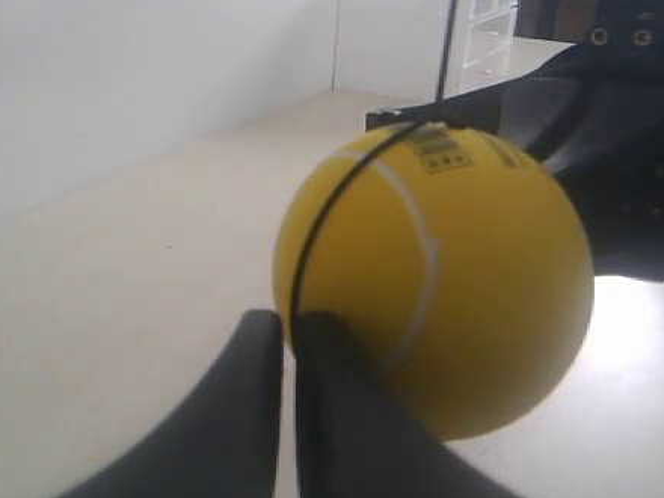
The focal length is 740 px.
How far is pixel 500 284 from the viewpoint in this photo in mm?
126

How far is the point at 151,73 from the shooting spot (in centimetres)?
85.5

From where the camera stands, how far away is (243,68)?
102.7 cm

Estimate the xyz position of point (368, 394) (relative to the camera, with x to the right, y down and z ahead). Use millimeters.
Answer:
(4, 17, 91)

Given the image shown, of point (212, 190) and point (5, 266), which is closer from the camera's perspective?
point (5, 266)

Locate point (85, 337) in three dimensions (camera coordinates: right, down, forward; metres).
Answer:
(-0.185, 0.066, 0.557)

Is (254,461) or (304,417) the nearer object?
(254,461)

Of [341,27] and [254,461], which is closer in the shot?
[254,461]

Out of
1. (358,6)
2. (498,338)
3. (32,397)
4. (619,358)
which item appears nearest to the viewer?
(498,338)

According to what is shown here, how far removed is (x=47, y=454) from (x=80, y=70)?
0.443m

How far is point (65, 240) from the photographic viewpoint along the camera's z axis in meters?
0.700

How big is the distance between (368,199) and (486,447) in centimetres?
38.4

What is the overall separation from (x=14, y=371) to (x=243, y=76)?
622 millimetres

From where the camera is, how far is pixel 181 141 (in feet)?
3.116

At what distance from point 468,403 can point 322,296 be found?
1.21 inches

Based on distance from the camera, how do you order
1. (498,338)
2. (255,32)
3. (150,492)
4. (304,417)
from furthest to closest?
(255,32) > (498,338) > (304,417) > (150,492)

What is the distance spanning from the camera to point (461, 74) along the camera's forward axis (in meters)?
1.181

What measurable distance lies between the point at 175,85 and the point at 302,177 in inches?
7.83

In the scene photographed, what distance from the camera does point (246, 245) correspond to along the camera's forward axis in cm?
71.1

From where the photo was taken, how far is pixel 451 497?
0.223 ft

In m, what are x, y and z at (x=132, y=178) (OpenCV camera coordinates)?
(-0.233, -0.082, 0.853)

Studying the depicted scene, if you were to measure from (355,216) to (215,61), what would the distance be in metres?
0.880

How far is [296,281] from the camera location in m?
0.130
